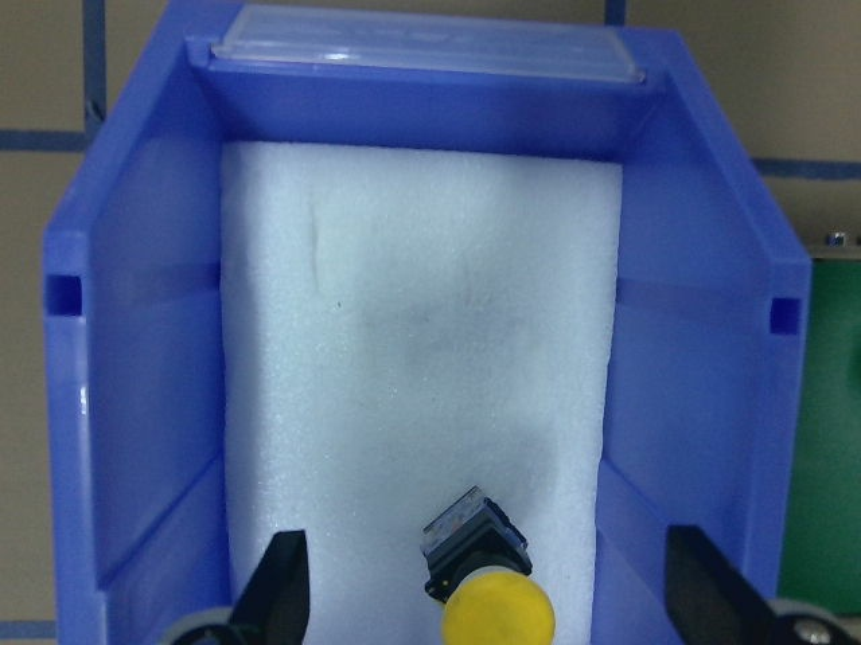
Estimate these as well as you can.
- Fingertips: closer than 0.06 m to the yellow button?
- Yes.
